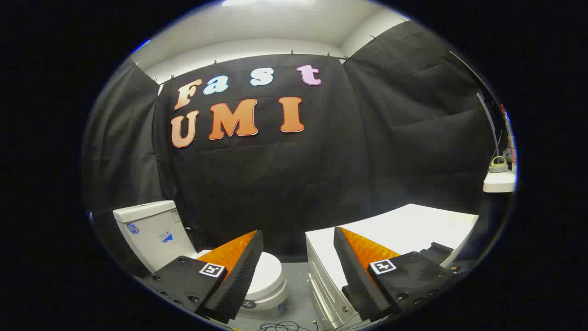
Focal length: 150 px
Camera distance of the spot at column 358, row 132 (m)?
Around 1.159 m.
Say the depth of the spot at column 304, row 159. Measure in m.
Around 1.120 m.
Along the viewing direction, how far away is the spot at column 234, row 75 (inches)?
Around 41.2 in.
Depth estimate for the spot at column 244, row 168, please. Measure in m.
Around 1.088 m.
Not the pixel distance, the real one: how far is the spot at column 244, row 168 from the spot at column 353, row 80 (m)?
Around 1.367 m.
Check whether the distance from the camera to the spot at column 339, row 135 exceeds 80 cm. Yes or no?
Yes.
